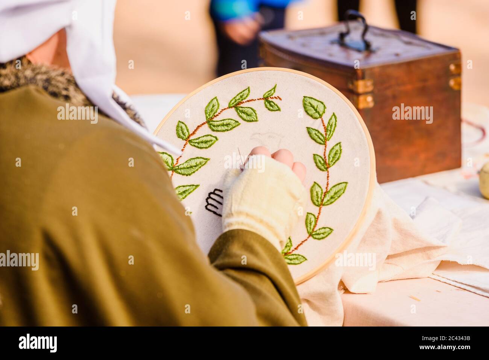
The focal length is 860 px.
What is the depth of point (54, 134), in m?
0.76
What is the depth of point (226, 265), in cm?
83.4
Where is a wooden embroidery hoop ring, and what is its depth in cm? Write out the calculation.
Position in the image: (370, 147)
Edge pixels: (239, 71), (362, 223)
Size in pixels = sqrt((362 - 239)**2 + (223 - 71)**2) = 196 px
Real size ~ 21.4 cm
Distance = focal length * real size / size in pixels = 860 * 21.4 / 196 = 93.9 cm
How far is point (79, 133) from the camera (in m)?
0.76
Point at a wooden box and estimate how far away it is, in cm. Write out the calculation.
Position in the image: (384, 90)
Edge pixels: (267, 31), (460, 144)
Size in pixels = sqrt((460 - 267)**2 + (144 - 31)**2) = 224 px
Real size ~ 39.3 cm
Distance = focal length * real size / size in pixels = 860 * 39.3 / 224 = 150.9 cm
